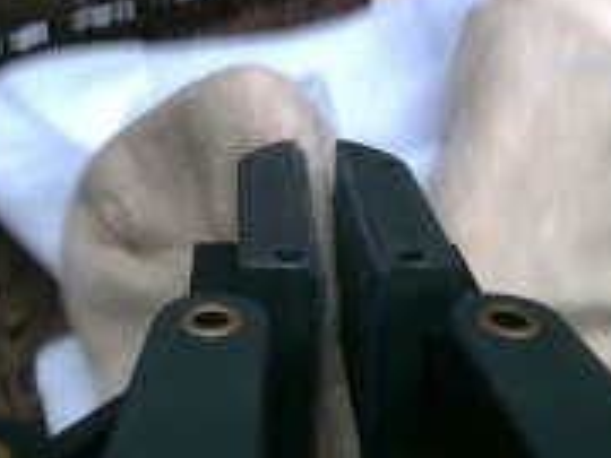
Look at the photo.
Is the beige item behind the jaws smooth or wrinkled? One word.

Wrinkled

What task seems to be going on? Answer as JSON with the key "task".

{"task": "picking up or handling soft fabric items"}

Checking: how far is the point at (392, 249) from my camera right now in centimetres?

Approximately 8.3 centimeters.

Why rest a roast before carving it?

Resting lets the juices settle so that less runs out when the meat is cut.

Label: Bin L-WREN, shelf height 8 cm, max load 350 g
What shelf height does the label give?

The label gives a shelf height of 8 cm.

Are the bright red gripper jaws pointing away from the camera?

Yes, but they're black, not red.

